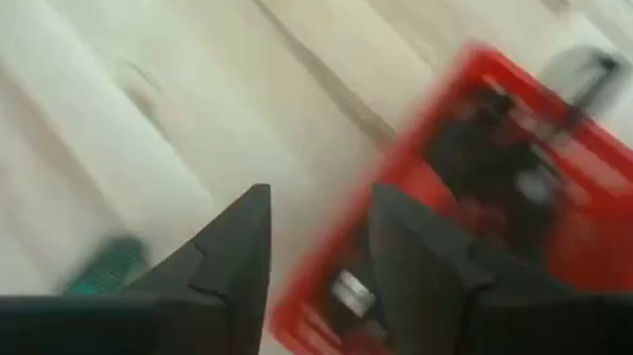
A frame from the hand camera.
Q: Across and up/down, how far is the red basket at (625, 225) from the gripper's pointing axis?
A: 146 mm right, 58 mm down
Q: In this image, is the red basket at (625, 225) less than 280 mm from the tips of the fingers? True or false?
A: True
